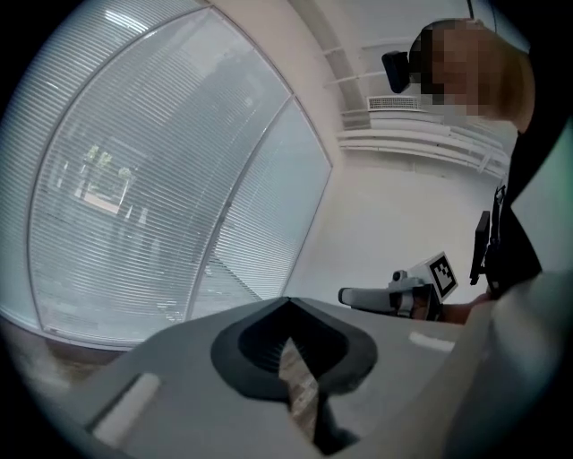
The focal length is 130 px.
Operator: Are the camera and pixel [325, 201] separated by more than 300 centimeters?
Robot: Nope.
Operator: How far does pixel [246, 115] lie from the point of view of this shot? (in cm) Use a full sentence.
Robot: The z-distance from the camera to pixel [246, 115] is 75.5 centimeters.
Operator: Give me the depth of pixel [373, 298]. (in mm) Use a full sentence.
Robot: The camera sees pixel [373, 298] at a depth of 145 millimeters.
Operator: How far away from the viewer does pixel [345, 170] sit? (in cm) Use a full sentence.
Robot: The distance between the lens and pixel [345, 170] is 204.2 centimeters.
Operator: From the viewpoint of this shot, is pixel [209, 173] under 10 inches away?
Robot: Nope.
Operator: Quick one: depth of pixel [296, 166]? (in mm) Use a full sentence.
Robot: The depth of pixel [296, 166] is 1283 millimeters.
